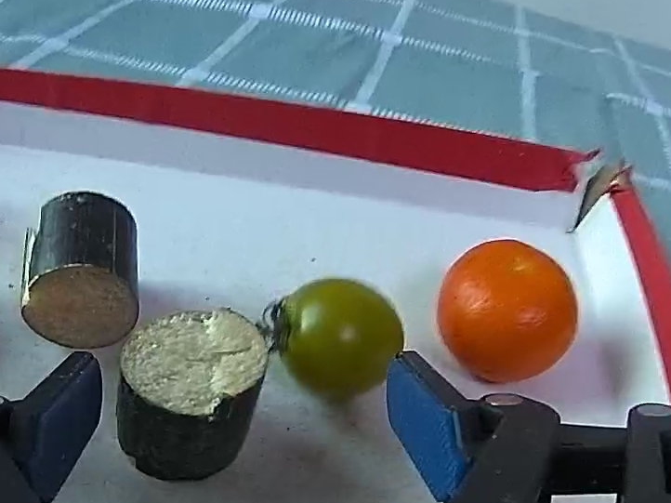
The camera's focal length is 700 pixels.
Question: In a horizontally flipped copy of this photo, which side would the green tomato at pixel (337, 337) be on compared with the dark cut cylinder at pixel (79, 283), right or left?
Answer: left

Question: Which piece, left or right, would the dark cut cylinder at pixel (79, 283) land in if the picture were sliced top to bottom at a point between the dark cut cylinder at pixel (79, 283) and the green tomato at pixel (337, 337)?
Answer: left

